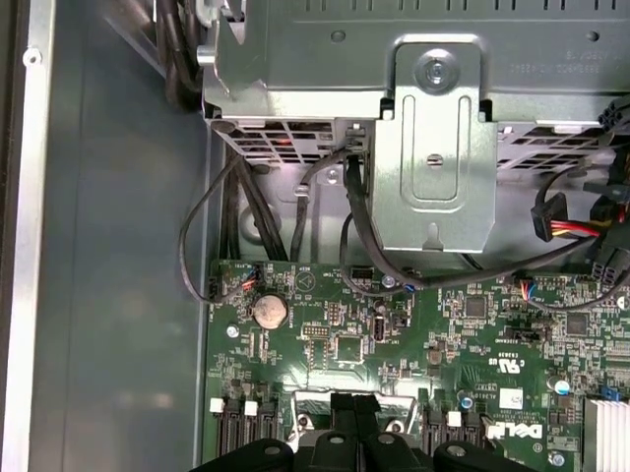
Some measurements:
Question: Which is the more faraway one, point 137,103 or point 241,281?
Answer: The more distant is point 241,281.

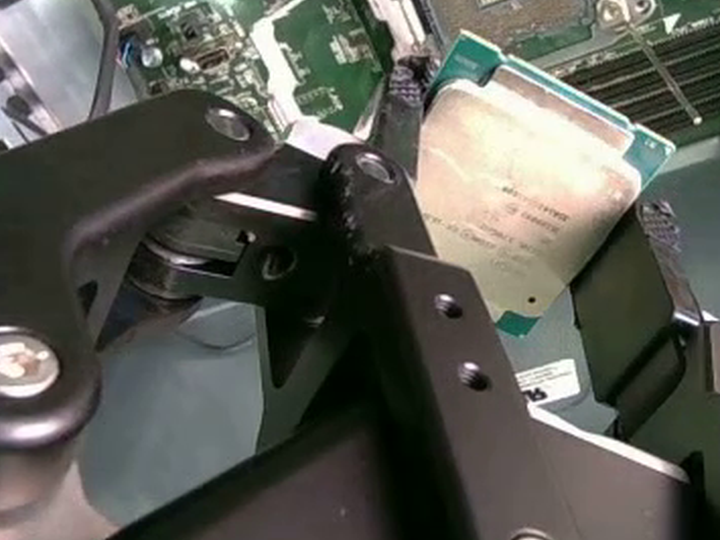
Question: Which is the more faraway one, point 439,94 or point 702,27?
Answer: The more distant is point 702,27.

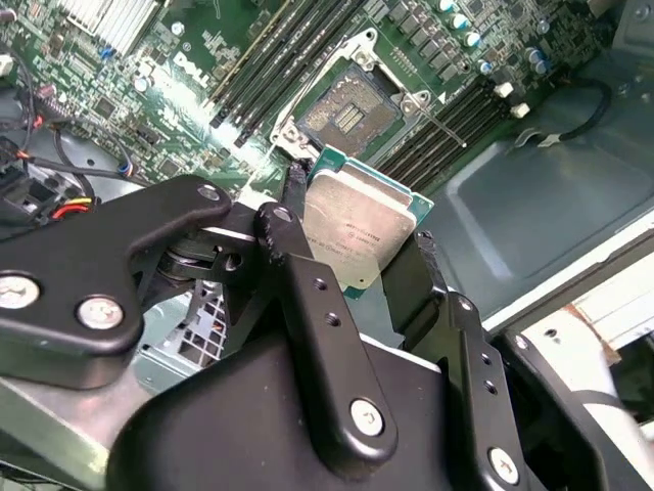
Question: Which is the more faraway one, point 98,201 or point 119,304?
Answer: The more distant is point 98,201.

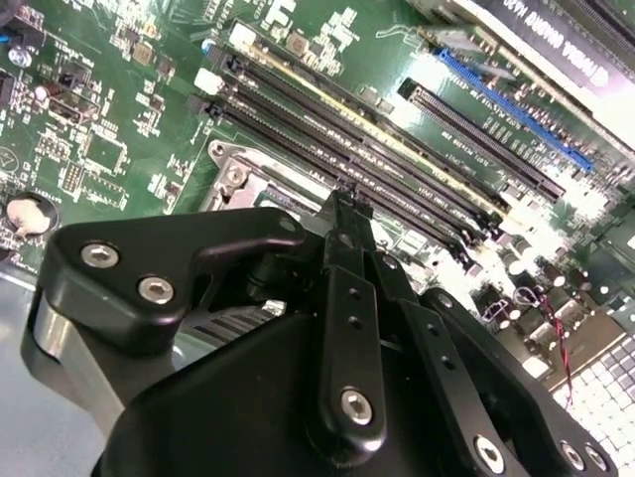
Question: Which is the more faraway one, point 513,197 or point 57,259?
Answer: The more distant is point 513,197.

